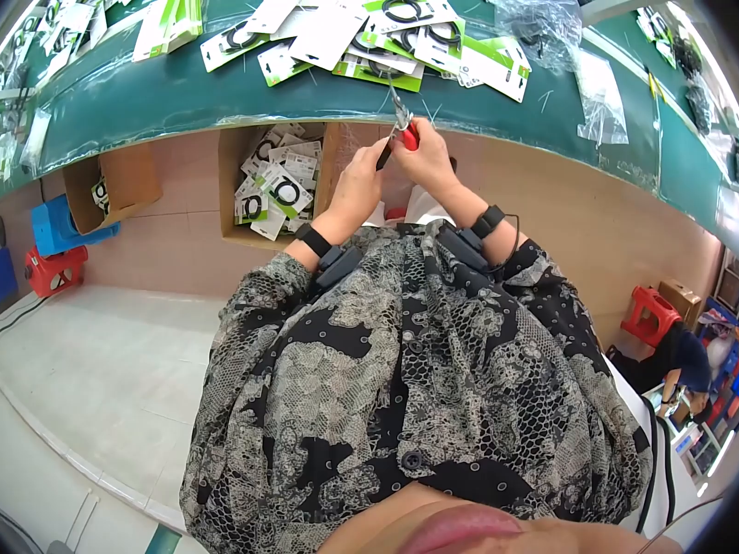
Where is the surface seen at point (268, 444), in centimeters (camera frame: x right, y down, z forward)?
(-7.1, 12.3, 17.1)

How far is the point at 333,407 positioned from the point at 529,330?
16.5cm

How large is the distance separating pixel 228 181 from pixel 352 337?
847mm

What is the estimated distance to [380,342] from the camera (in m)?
0.21

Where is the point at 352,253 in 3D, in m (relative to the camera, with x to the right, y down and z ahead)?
(-0.023, -0.031, 0.377)

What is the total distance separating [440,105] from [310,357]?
546 mm

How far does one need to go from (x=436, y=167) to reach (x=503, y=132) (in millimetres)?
327

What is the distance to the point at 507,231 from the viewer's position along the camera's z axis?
336 mm

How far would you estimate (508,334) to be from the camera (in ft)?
0.66

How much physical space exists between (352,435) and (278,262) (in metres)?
0.26

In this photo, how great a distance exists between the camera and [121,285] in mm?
1454

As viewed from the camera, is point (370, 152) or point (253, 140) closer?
point (370, 152)

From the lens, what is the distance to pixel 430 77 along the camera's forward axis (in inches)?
18.76

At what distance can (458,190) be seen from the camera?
1.148 ft

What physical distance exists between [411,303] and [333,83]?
49.4 centimetres

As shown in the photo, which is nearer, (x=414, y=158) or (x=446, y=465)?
(x=446, y=465)

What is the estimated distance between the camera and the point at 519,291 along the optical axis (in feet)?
1.07

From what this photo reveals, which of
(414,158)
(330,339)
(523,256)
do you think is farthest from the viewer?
(414,158)

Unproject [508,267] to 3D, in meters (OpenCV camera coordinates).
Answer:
(0.180, -0.011, 0.337)

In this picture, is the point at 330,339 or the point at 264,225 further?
the point at 264,225

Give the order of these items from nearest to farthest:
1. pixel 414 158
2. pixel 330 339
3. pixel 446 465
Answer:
pixel 446 465 < pixel 330 339 < pixel 414 158

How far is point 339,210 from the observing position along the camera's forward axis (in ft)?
1.23

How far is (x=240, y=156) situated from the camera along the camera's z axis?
0.89m
